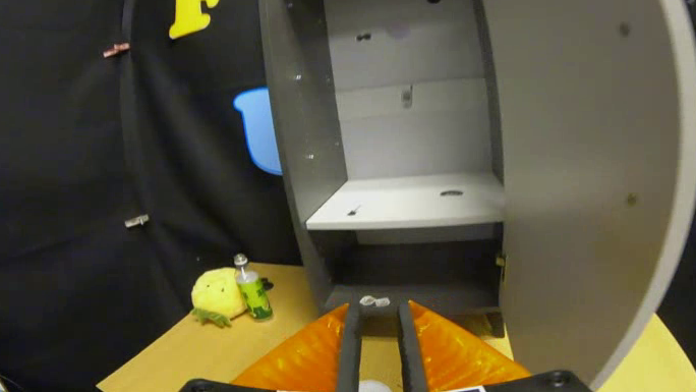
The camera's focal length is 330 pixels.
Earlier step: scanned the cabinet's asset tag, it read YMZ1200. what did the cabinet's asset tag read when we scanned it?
The cabinet's asset tag read YMZ1200.

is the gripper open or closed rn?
Open, with a gap between fingers

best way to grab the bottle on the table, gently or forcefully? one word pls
Gently

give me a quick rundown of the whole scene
A grey cabinet stands open on a light wood-coloured table, with black fabric hanging behind it. To its left are a yellow plush-looking item and a small bottle with a green label. Orange gripper fingers show at the bottom of the view.

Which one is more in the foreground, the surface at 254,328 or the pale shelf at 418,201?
the pale shelf at 418,201

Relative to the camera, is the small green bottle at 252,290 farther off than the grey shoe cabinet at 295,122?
yes

